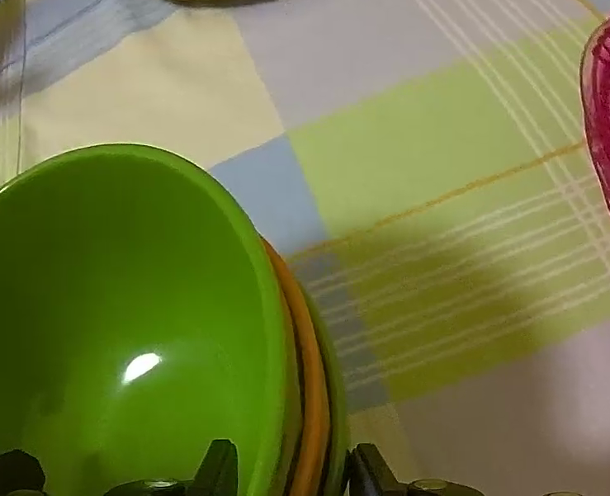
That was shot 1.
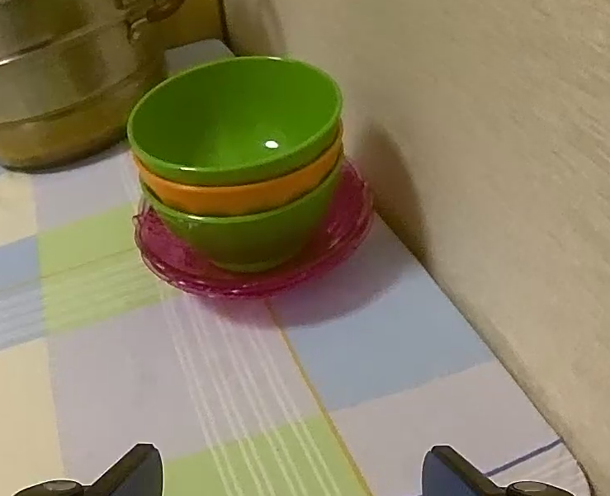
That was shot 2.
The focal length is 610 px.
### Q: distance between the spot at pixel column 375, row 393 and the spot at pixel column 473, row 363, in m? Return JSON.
{"result_m": 0.070}

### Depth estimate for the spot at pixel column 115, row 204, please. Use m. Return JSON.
{"result_m": 0.591}

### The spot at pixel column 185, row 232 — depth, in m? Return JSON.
{"result_m": 0.419}

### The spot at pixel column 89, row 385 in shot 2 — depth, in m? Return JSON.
{"result_m": 0.418}

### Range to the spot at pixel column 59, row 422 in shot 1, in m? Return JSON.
{"result_m": 0.191}

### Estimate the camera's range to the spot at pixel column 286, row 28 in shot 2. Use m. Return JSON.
{"result_m": 0.640}

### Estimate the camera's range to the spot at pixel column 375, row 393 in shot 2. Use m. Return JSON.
{"result_m": 0.391}

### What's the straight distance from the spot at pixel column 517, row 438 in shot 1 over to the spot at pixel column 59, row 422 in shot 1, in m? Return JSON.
{"result_m": 0.161}

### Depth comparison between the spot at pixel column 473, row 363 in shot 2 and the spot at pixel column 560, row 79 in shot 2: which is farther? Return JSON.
{"result": "spot at pixel column 473, row 363 in shot 2"}

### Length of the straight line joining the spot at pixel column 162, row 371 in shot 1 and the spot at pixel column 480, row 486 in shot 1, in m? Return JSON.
{"result_m": 0.119}

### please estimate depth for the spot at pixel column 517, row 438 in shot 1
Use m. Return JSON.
{"result_m": 0.207}

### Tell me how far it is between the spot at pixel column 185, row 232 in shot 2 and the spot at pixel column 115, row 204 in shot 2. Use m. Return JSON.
{"result_m": 0.204}

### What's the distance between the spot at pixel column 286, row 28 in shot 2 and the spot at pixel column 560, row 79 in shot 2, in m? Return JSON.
{"result_m": 0.423}

